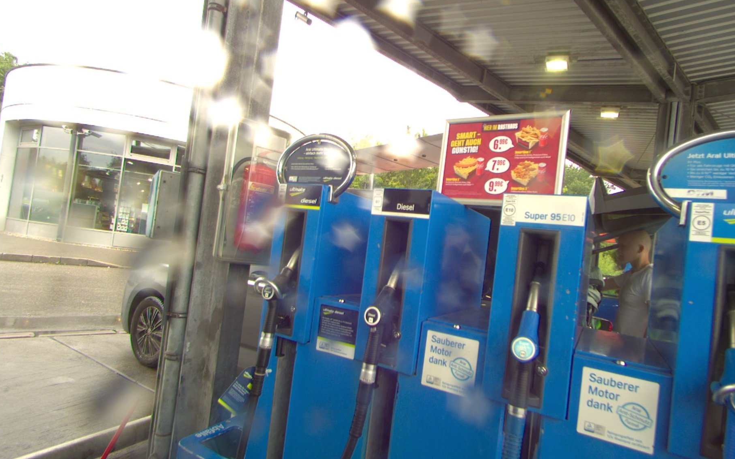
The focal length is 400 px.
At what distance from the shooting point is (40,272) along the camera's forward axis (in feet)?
26.7

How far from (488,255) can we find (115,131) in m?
14.9

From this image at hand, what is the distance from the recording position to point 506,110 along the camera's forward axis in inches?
47.5

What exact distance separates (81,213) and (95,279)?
6812mm

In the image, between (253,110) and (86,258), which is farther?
(86,258)

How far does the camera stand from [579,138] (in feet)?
4.28

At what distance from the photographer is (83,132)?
13.1m

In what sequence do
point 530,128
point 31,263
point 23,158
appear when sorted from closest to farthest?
point 530,128 → point 31,263 → point 23,158

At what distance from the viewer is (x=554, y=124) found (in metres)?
1.18

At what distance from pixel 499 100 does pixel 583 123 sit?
10.9 inches

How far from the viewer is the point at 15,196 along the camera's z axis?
14334mm

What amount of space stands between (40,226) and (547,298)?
16.1 m

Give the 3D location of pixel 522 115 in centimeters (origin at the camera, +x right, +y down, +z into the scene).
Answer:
(48, -34, 123)

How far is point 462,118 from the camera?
1286mm

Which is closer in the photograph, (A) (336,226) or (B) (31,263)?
(A) (336,226)

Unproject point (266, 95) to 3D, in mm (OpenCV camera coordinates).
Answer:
(-498, -633, 2004)

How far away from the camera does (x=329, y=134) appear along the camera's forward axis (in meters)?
1.42

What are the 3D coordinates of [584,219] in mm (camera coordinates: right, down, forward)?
(728, -31, 1333)

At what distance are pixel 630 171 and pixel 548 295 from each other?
47.1ft

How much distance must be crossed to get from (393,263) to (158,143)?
13983mm

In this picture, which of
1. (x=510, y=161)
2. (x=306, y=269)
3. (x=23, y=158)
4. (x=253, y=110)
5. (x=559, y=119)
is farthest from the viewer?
(x=23, y=158)

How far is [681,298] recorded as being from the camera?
132 cm

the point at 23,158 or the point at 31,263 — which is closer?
the point at 31,263
